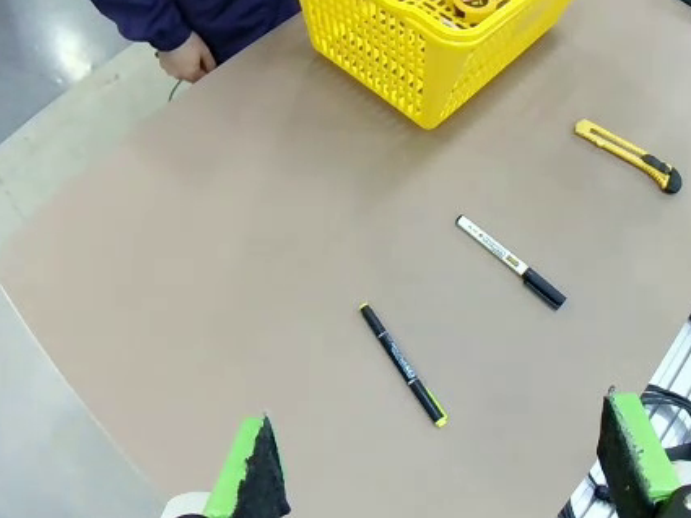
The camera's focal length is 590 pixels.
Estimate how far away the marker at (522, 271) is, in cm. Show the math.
Actual size ≈ 13.7 cm
Endpoints: (459, 216), (561, 304)
Size in the image = √((561 − 459)² + (304 − 216)²) = 135 px
Depth = focal length × actual size / size in the image = 590 × 13.7 / 135 = 59.9 cm
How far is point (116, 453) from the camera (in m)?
1.24
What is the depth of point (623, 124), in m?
0.69
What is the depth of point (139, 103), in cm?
170.5
